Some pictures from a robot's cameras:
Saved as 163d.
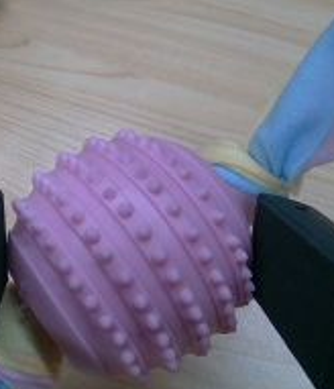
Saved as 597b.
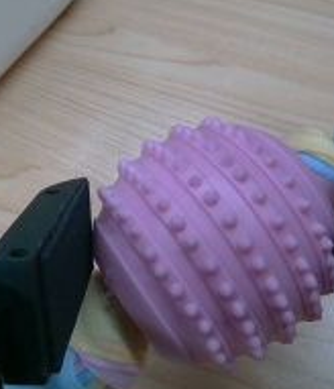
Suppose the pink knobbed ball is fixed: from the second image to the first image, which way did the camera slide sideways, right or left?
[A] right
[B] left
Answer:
A
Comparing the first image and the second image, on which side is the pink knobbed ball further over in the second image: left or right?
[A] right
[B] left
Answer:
A
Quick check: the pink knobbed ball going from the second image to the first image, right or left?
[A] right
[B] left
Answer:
B
